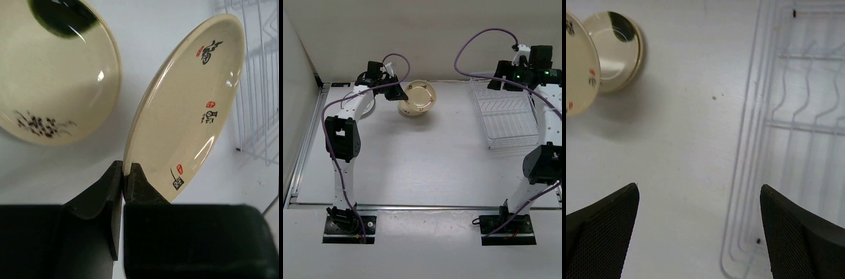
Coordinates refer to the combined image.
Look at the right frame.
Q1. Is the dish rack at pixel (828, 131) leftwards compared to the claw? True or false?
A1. false

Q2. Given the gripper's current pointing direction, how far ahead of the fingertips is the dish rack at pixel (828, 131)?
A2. 7.8 in

